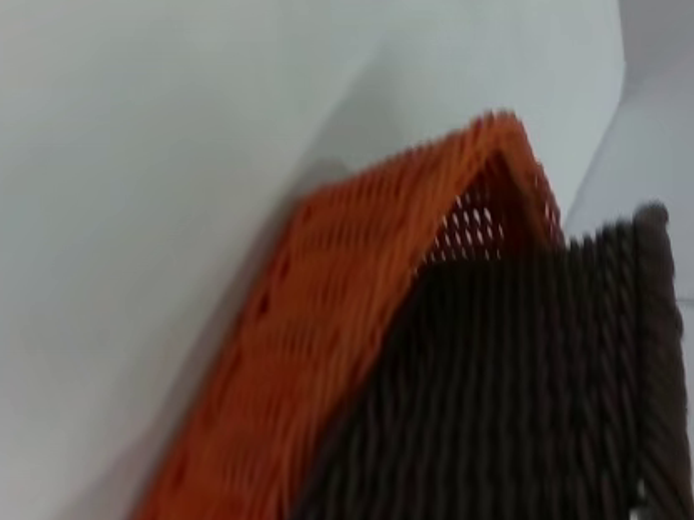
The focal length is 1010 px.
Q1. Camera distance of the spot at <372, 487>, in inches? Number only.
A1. 11.4

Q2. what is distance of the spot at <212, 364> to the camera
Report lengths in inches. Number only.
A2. 15.5

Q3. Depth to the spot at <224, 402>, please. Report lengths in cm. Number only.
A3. 35.4

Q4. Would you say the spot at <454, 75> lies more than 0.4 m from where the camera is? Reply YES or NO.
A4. YES

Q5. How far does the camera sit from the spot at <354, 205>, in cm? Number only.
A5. 37.1

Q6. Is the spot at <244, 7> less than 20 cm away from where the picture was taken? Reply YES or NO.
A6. NO

